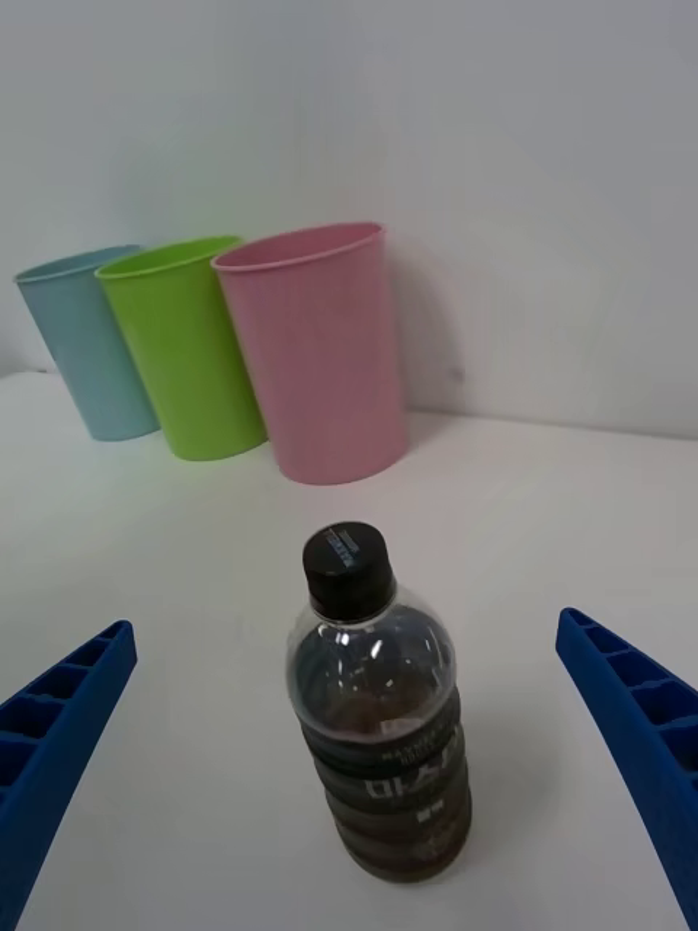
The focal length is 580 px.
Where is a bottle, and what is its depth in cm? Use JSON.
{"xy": [375, 714], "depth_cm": 20.5}
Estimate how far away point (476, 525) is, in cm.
48.7
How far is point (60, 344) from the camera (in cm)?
69.7
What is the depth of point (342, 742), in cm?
21.1
